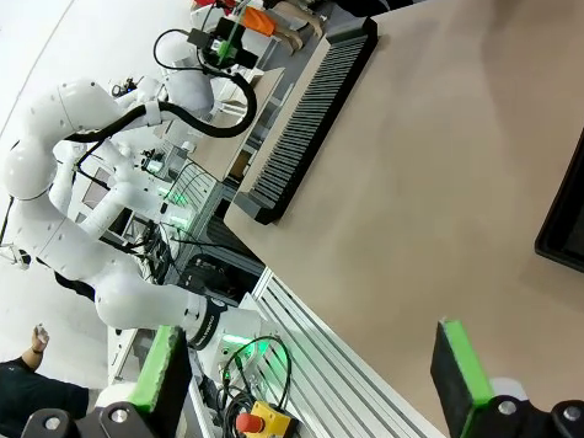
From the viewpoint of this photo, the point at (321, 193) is 0.783 metres away.
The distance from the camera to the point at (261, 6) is 3.994 metres.
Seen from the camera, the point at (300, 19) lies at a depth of 4.114 metres.
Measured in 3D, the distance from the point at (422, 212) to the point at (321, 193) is 0.270 metres.
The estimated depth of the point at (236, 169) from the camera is 1.973 metres.
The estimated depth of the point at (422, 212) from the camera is 0.540 metres.
